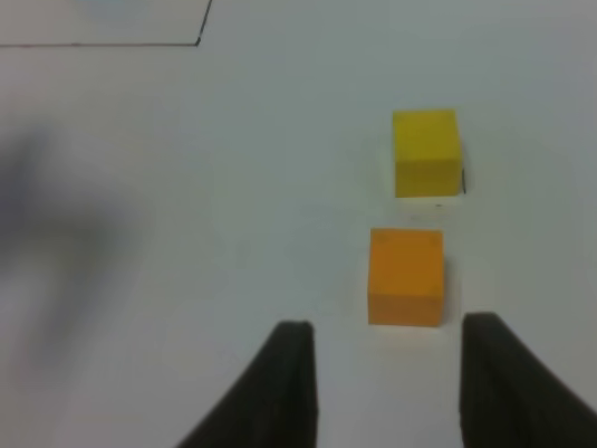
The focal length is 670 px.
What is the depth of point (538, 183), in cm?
44.0
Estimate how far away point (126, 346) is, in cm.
10.6
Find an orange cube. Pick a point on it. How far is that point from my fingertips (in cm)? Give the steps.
Where the fingertips would meet: at (380, 356), depth ~ 12.0 cm
Orange cube: at (407, 274), depth ~ 36.0 cm
Ahead = object depth - fingertip depth = 36.0 - 12.0 = 24.0 cm
Right of the fingertips ~ 2.4 cm
Down from the fingertips ~ 1.8 cm
Total distance = sqrt(ahead**2 + right**2 + down**2) = sqrt(24.0**2 + 2.4**2 + 1.8**2) = 24.2 cm
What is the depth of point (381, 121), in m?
0.475
